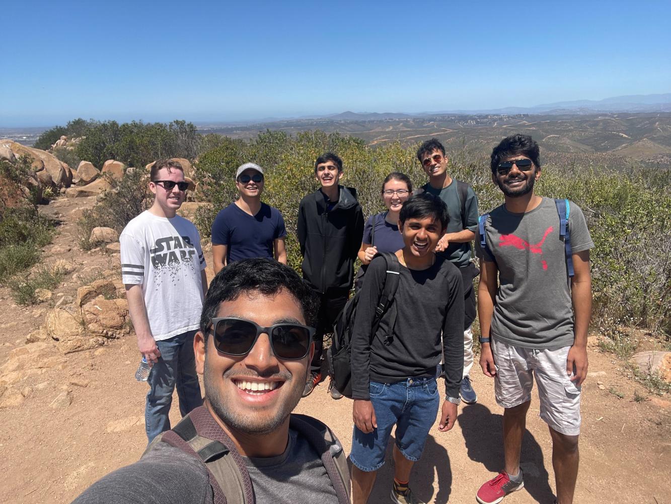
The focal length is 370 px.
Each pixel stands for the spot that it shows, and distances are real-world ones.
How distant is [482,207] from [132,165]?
18.7 metres

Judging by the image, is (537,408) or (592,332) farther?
(592,332)

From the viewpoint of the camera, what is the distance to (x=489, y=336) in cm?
232

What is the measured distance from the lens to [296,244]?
17.1 feet

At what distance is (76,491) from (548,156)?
93.2 feet

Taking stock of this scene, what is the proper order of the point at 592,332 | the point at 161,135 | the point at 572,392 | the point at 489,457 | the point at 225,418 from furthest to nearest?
the point at 161,135 > the point at 592,332 > the point at 489,457 > the point at 572,392 > the point at 225,418

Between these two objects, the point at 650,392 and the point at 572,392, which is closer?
the point at 572,392

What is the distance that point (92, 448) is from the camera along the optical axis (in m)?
3.07

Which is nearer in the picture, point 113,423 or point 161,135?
point 113,423

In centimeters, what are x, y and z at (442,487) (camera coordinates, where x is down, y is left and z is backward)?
(163, -75, -260)

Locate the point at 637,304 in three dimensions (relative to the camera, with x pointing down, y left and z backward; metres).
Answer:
(0.59, -3.39, -4.20)

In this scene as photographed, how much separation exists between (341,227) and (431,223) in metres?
1.42

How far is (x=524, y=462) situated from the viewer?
2.74 meters

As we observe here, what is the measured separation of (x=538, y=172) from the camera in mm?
2100

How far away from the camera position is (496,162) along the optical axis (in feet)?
6.93

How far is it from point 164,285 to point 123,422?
6.04 feet

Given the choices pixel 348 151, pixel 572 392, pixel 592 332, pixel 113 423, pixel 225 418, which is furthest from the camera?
pixel 348 151

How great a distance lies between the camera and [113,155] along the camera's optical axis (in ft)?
69.9

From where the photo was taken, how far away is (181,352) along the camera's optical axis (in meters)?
2.51

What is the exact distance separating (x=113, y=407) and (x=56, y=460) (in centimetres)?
64

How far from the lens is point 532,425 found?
10.2 feet

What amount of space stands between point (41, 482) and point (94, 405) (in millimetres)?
892

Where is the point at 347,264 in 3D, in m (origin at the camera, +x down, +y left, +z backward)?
(0.11, -0.10, -3.27)
